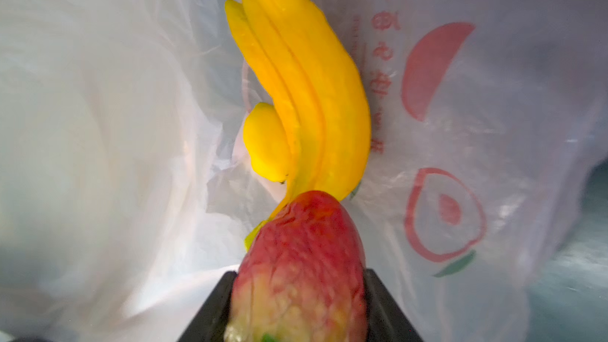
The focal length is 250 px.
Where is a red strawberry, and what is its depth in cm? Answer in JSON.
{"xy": [297, 292], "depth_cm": 7.5}
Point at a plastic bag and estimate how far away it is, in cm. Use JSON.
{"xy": [517, 68], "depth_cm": 12.1}
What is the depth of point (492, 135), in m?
0.137
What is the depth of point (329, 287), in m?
0.078
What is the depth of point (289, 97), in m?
0.183
